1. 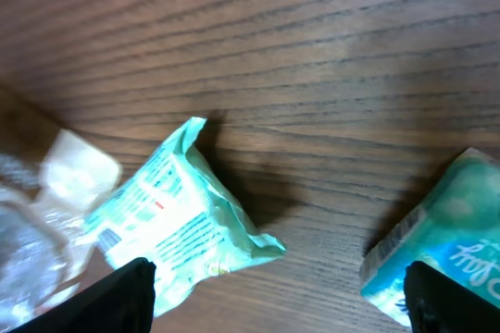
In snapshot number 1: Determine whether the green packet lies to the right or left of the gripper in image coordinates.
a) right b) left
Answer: a
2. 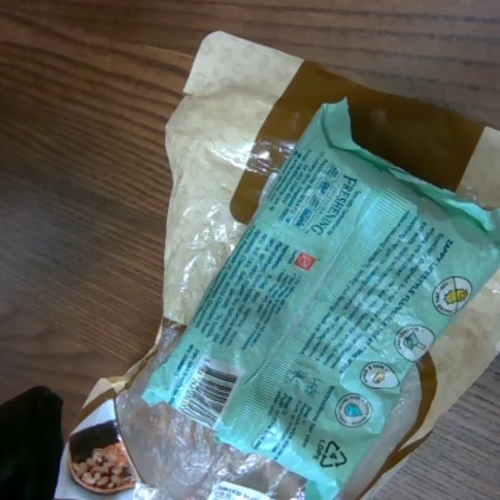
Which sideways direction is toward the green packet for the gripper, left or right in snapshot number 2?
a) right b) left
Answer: a
